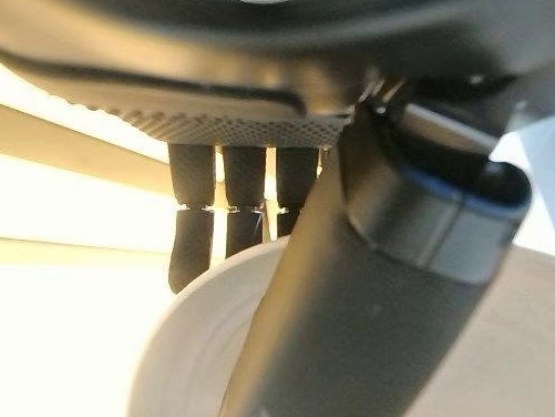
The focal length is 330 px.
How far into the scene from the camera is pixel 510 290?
10.0cm

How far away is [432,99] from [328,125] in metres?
0.02

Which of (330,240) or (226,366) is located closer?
(330,240)

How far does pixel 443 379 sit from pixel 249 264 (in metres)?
0.08

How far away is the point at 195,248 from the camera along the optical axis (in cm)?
13.7

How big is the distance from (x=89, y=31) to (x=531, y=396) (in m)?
0.16

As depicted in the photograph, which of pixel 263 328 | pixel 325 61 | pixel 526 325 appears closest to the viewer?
pixel 325 61

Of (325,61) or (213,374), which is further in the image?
(213,374)

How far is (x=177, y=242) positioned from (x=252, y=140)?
0.07 meters

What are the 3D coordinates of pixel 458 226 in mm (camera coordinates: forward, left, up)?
(57, -31, -3)

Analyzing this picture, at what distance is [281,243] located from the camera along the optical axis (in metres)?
0.10

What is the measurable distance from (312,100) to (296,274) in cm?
3.4

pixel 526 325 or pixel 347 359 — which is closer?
pixel 347 359

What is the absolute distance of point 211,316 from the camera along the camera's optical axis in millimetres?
119

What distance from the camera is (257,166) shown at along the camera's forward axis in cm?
12.7

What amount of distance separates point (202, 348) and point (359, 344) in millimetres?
76

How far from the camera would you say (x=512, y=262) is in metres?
0.10

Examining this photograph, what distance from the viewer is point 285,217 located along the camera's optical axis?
0.13m

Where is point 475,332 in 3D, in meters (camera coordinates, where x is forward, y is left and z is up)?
(0.111, -0.068, -0.043)

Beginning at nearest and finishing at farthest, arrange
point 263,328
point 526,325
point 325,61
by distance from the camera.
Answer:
point 325,61 < point 263,328 < point 526,325

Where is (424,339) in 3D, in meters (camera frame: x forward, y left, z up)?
(0.065, -0.029, -0.027)

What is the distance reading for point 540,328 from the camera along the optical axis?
0.11 m

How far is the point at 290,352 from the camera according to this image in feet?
0.23
